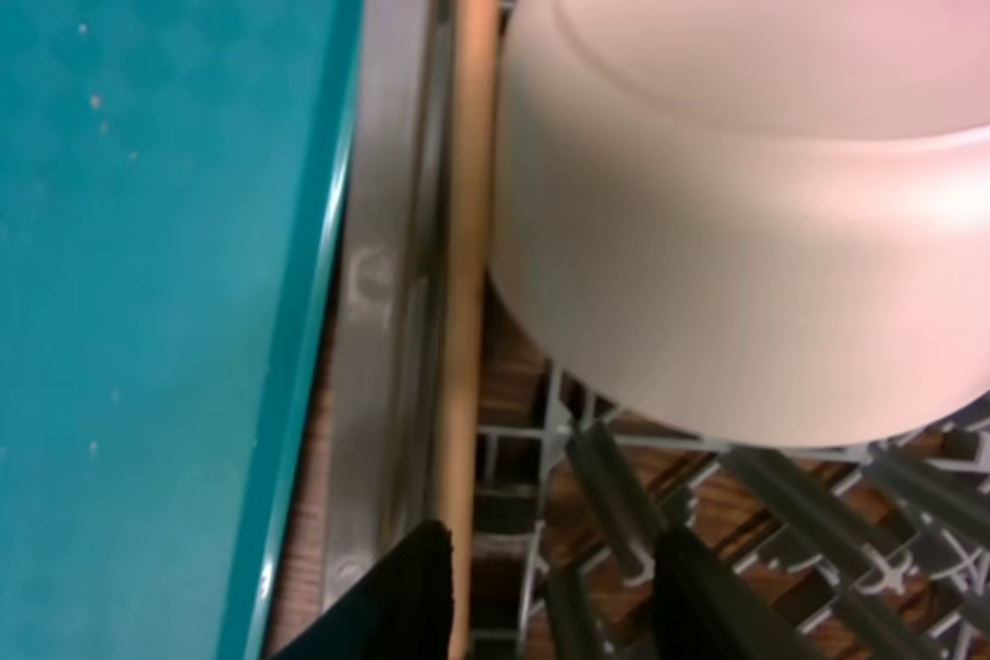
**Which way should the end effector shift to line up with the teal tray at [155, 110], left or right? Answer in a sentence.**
Measured against the claw, the teal tray at [155, 110] lies left.

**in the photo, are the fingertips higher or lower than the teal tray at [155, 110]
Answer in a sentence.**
The fingertips are lower in the photo.

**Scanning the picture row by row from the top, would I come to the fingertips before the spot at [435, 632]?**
Yes.

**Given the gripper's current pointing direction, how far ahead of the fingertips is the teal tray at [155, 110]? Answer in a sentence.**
For the fingertips to be even with the teal tray at [155, 110], the arm must advance 11.2 cm.

